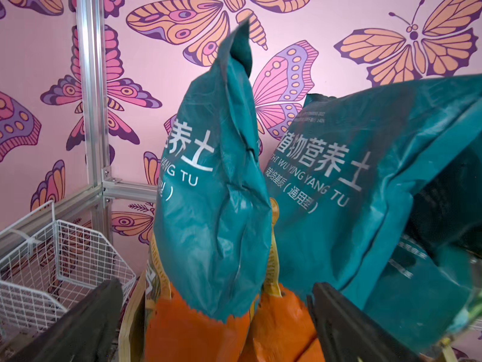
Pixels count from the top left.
find the forward offset of the teal bag at (x=365, y=146) from the fingertips along the gripper's pointing direction
Use cm.

8.6

How much left-right adjustment before the fingers are lined up with the teal bag at (x=365, y=146), in cm?

11.4 right

What is the vertical displacement of the teal bag at (x=365, y=146) from the gripper axis in the gripper frame, in cm?

3.8 up

